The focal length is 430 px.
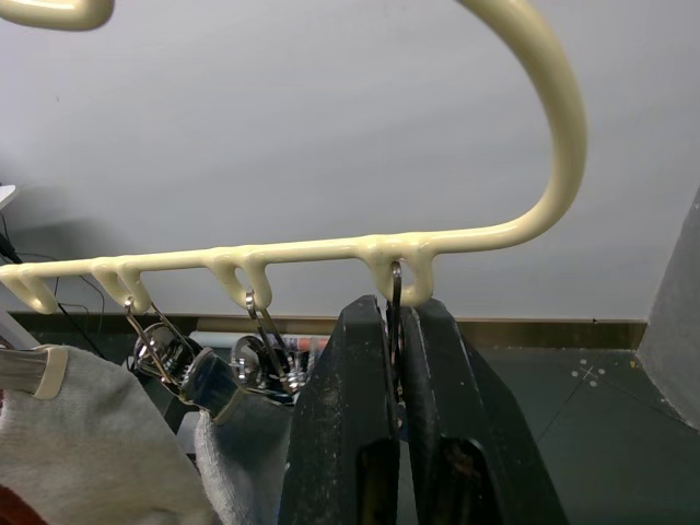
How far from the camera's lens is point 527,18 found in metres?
0.067

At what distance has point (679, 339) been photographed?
0.870 m

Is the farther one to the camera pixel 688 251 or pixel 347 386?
pixel 688 251

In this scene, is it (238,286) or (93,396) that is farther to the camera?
(93,396)

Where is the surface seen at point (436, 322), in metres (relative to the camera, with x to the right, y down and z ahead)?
(0.017, 0.012, 0.082)

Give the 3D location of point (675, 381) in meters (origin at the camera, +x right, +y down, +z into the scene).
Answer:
(0.707, 0.262, 0.907)

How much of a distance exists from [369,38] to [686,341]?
854mm

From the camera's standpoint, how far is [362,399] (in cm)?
6.5

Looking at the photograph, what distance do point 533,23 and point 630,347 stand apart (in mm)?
1190

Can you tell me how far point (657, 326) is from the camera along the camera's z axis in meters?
0.939

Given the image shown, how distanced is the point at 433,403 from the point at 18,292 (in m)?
0.135

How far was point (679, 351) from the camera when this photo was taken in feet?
2.870

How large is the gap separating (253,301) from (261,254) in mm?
14

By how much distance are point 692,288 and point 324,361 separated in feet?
3.267

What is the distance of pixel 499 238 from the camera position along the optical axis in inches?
3.32

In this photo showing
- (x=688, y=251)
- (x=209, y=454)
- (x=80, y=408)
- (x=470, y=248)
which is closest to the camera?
(x=470, y=248)

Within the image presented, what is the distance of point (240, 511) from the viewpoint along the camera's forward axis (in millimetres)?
118

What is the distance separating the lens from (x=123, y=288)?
0.378 ft

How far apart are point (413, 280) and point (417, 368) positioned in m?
0.020

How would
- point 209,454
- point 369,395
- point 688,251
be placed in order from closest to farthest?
point 369,395
point 209,454
point 688,251

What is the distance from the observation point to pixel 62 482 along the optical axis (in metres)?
0.179

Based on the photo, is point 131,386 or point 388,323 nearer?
point 388,323

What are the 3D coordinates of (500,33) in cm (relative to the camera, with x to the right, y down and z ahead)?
(2.5, -3.7, 6.9)
